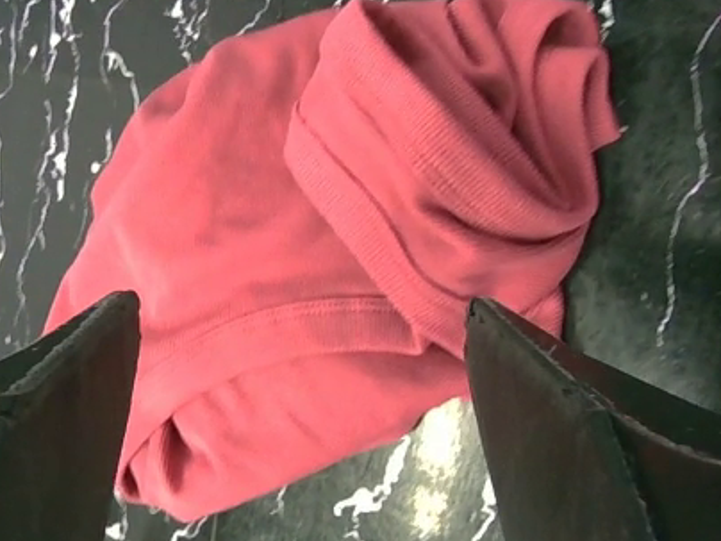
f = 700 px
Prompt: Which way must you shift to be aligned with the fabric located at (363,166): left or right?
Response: right

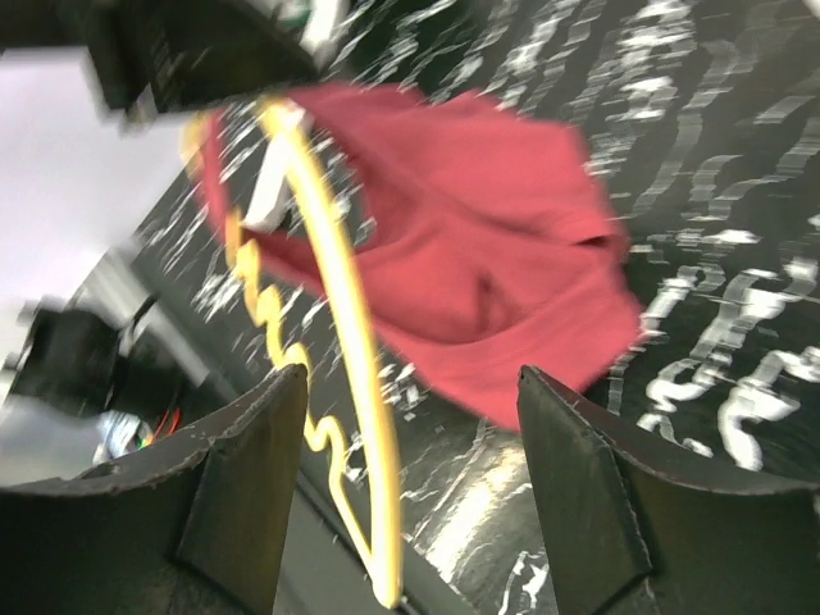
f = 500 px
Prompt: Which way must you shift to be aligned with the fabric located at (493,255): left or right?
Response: right

